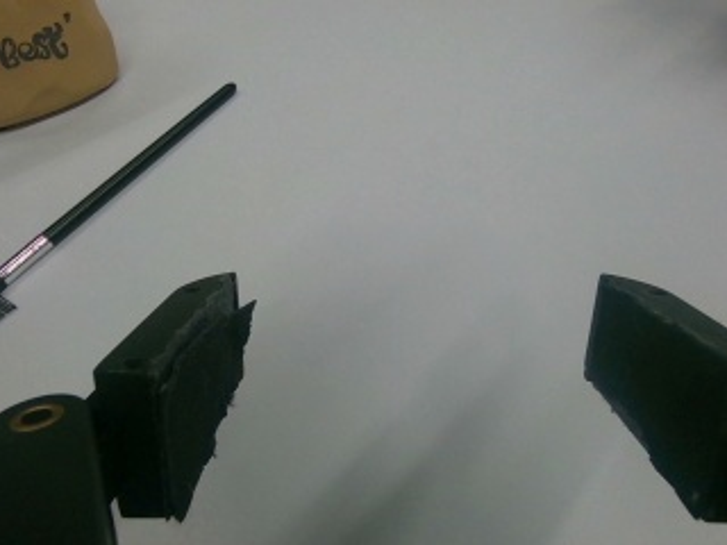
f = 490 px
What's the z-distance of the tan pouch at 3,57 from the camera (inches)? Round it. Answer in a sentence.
The tan pouch at 3,57 appears at a camera distance of 8 inches.
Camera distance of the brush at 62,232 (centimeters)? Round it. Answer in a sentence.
Along the camera's viewing axis, the brush at 62,232 is 19 centimeters out.
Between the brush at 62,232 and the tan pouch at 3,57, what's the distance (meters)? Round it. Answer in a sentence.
Between the brush at 62,232 and the tan pouch at 3,57, the distance is 0.08 meters.
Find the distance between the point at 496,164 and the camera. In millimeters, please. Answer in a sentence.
From where the picture was taken, the point at 496,164 is about 222 millimeters away.
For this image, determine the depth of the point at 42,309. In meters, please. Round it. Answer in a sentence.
Looking through the camera, the point at 42,309 is about 0.17 meters away.
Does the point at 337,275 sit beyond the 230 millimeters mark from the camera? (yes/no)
No
